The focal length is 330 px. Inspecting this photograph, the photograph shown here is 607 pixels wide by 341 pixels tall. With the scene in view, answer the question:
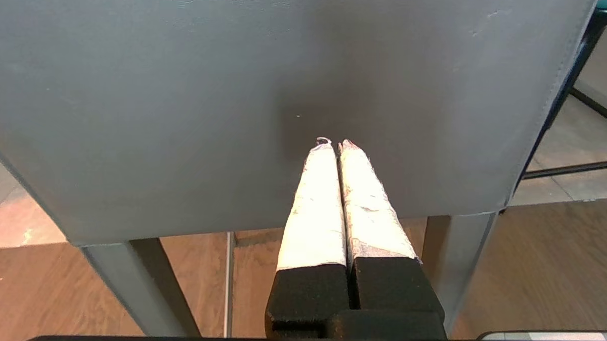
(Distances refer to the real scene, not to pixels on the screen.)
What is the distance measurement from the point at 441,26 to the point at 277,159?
0.127m

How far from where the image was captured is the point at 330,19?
0.559 feet

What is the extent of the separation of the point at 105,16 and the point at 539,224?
3.663 feet

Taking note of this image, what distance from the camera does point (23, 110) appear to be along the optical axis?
19.2 cm

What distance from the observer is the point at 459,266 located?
343 millimetres

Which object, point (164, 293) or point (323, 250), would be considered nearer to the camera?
point (323, 250)

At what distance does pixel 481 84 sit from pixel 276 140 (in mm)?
132

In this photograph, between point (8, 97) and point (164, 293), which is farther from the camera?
point (164, 293)

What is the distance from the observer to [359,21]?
17.2 centimetres

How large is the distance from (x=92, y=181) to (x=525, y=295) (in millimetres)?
925

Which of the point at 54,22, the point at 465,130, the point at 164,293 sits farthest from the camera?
the point at 164,293

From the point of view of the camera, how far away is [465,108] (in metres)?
0.210

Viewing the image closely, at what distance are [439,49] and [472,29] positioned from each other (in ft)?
0.062

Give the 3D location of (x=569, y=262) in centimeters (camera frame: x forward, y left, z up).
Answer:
(83.7, -69.2, -23.9)

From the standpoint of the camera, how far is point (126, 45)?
17.2cm

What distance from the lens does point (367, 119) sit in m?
0.212

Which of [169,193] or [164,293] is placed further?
[164,293]

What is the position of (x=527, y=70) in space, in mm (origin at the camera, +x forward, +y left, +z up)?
(195, -135, 60)

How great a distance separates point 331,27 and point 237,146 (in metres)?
0.095

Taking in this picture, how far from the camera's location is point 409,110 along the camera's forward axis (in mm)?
209

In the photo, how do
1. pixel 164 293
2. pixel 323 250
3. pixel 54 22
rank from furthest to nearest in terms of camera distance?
pixel 164 293 → pixel 54 22 → pixel 323 250

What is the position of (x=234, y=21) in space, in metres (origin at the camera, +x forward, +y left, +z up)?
(0.168, 0.035, 0.076)

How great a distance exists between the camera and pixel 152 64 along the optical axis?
18.0 cm
